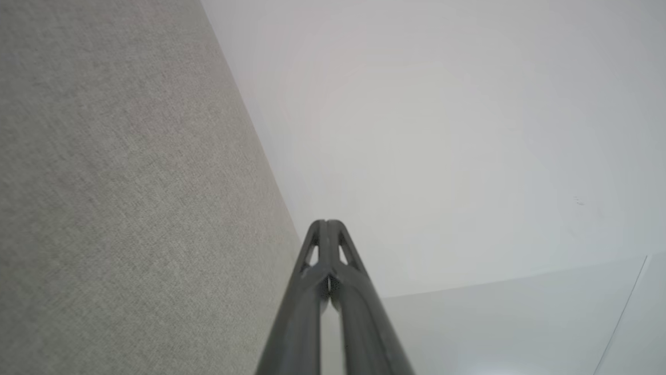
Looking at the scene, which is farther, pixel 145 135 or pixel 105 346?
pixel 145 135

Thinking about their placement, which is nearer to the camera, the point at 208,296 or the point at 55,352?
the point at 55,352

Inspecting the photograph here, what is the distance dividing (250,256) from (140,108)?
0.568ft

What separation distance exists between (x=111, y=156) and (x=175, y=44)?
146 millimetres

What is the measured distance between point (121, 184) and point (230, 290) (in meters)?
0.131

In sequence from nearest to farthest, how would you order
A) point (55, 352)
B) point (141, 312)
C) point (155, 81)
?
point (55, 352) → point (141, 312) → point (155, 81)

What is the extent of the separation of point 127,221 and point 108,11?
15.1 centimetres

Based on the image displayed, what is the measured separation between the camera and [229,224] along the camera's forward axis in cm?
27.7

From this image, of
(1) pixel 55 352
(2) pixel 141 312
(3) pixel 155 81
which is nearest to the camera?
(1) pixel 55 352

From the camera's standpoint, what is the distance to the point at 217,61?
0.344 m

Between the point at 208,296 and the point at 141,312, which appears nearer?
the point at 141,312

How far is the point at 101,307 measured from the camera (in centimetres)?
14.8

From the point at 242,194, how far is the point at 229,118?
93 mm

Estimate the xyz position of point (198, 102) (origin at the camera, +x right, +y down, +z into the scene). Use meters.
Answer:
(-0.132, -0.084, 0.273)

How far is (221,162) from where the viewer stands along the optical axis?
0.289 metres

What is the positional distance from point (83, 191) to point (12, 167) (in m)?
0.033

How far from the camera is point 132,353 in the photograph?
16.1cm

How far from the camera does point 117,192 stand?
17.0 cm

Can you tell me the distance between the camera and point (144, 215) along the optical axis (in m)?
0.186

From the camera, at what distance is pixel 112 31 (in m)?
0.190

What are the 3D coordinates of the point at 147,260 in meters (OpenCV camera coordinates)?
(-0.121, 0.048, 0.181)

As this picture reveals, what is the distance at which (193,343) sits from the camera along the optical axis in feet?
0.669

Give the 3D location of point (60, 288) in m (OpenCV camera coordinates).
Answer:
(-0.134, 0.050, 0.132)
